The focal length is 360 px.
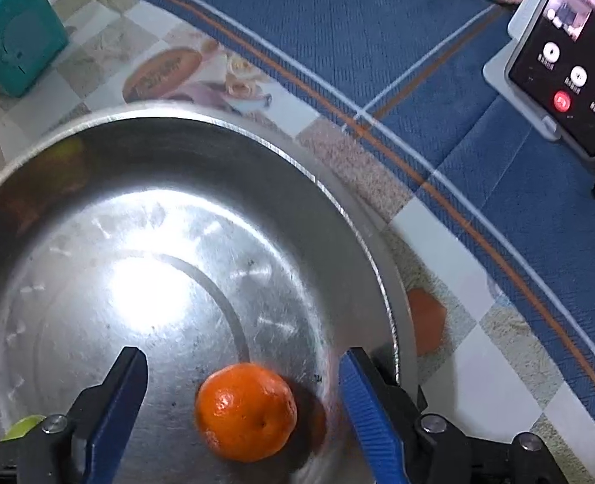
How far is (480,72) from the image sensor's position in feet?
0.626

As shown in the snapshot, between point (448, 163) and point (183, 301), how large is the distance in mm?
145

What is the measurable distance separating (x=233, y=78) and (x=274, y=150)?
0.266 feet

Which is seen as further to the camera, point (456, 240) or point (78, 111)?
point (78, 111)

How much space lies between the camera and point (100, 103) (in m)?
0.186

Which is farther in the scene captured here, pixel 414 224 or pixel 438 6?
pixel 438 6

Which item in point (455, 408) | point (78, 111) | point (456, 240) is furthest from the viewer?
point (78, 111)

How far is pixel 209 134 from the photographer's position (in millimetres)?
144

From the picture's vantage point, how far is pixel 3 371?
13.7 cm

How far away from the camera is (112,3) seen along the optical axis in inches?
8.80

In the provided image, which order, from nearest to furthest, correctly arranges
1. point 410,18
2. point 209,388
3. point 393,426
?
point 393,426
point 209,388
point 410,18

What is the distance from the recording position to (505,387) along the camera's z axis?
13.7cm

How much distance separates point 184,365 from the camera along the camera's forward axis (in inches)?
5.61

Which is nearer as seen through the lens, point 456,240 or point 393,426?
point 393,426

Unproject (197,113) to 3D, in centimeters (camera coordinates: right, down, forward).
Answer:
(-4.1, -5.5, 14.2)

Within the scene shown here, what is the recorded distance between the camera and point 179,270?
0.509 feet

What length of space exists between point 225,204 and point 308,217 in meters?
0.043

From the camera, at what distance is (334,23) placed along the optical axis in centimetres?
20.2

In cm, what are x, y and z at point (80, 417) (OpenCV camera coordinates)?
(-5.0, 4.2, 6.6)

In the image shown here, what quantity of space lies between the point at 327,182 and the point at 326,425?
0.095 metres

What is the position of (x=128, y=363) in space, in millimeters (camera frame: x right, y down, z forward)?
(-48, 35, 92)

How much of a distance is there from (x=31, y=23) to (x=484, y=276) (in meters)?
0.320

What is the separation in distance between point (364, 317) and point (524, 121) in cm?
16.4
